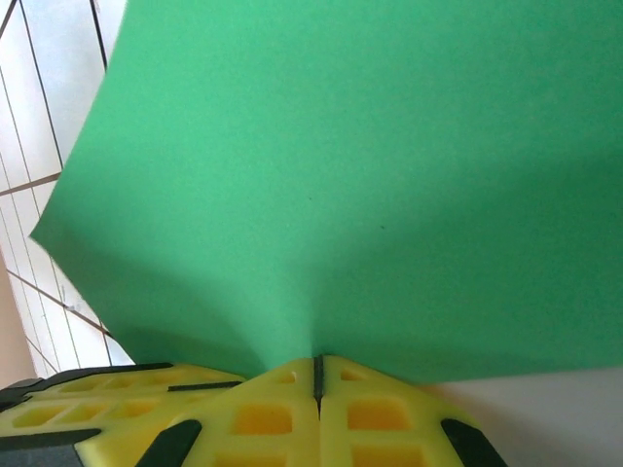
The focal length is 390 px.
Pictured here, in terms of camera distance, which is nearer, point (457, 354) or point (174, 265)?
point (457, 354)

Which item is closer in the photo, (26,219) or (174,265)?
(174,265)

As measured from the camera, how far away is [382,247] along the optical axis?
0.07 meters

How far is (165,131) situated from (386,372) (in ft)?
0.30

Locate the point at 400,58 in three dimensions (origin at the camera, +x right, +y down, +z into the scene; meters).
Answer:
(0.015, -0.030, 0.063)

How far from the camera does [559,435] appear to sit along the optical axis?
0.205 ft

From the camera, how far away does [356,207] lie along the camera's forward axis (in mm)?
75

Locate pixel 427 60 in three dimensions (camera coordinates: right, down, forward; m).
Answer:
(0.018, -0.028, 0.060)

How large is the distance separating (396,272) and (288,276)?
0.03 meters

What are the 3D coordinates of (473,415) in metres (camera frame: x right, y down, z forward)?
(0.031, 0.034, 0.073)

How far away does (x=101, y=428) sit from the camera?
83 mm

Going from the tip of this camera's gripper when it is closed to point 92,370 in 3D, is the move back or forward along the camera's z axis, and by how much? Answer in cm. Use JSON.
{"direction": "forward", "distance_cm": 3.2}

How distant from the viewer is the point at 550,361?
0.06 metres

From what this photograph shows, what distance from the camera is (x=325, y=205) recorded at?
0.262 feet

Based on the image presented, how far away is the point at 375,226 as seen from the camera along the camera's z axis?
0.239 ft

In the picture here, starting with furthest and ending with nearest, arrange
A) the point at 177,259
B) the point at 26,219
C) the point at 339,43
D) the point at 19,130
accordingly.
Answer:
the point at 26,219
the point at 19,130
the point at 177,259
the point at 339,43

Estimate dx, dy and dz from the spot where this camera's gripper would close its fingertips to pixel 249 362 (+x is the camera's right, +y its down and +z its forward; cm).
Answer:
(-2.0, 0.2, 1.8)

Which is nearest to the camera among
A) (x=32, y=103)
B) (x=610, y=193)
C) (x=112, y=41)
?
(x=610, y=193)

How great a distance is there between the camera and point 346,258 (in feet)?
0.26

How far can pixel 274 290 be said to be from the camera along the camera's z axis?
9.6 centimetres

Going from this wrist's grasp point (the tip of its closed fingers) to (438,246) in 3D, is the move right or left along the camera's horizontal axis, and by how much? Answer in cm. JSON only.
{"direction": "right", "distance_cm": 2.0}

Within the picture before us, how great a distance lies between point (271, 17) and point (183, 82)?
0.122 ft

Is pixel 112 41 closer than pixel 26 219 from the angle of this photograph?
Yes

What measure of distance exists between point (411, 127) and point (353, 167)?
0.045 feet

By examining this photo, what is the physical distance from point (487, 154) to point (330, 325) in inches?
1.94

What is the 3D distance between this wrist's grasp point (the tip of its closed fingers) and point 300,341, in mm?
10

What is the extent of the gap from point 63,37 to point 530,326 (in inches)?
8.66
